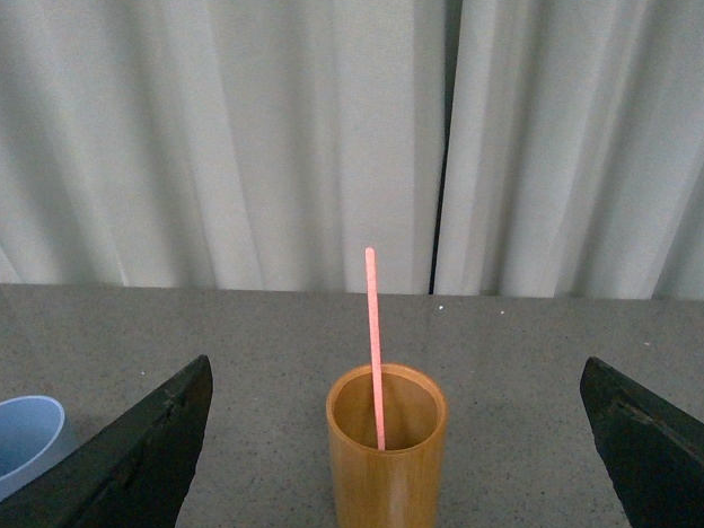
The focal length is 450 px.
Q: From the camera, how far is the chopstick, in cm?
A: It's roughly 31.3 centimeters from the lens.
Q: checking depth order, the point at column 623, row 485 or the smooth bamboo-like cylindrical holder nearer the camera?
A: The point at column 623, row 485 is the nearer one.
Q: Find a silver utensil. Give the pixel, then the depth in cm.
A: I'd need a view that shows the silver utensil, and this one doesn't.
